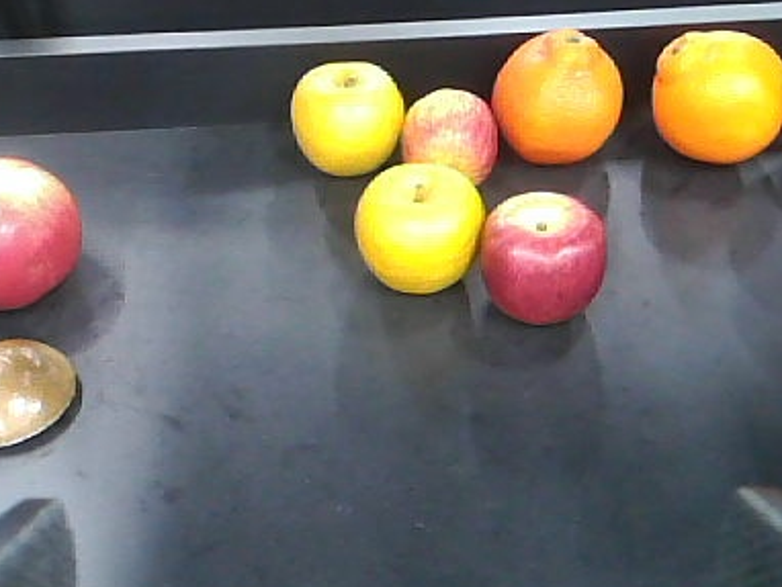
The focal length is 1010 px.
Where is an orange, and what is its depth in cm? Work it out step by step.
Position in the image: (559, 95)
Edge pixels: (510, 145), (605, 50)
Apparent span = √((605 - 510)² + (145 - 50)²) = 134 px
True span ≈ 9.2 cm
Depth = focal length · true span / apparent span = 1010 · 9.2 / 134 = 69.3 cm
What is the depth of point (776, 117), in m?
0.701
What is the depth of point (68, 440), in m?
0.564
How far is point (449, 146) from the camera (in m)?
0.682
